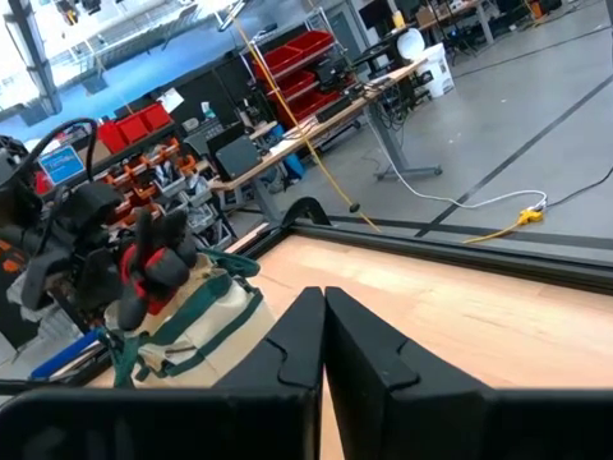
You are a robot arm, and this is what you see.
<question>Compare the depth of point (502, 114) and point (362, 31); which is closer to the camera?</question>
<answer>point (502, 114)</answer>
<question>distance camera point (221, 295)
[meters] Roughly is fine.</question>
<answer>around 0.4 meters</answer>
<question>Point (130, 150) — depth? [meters] Roughly is fine.</question>
<answer>around 2.2 meters</answer>
<question>Tell me: point (479, 252) or point (461, 183), which is nearer the camera?</question>
<answer>point (479, 252)</answer>
<question>Depth reading at point (109, 245)? [meters] Roughly is fine.</question>
<answer>around 0.4 meters</answer>
<question>From point (461, 183), how far is point (221, 295)? [meters] Roughly is fine.</question>
<answer>around 2.7 meters</answer>
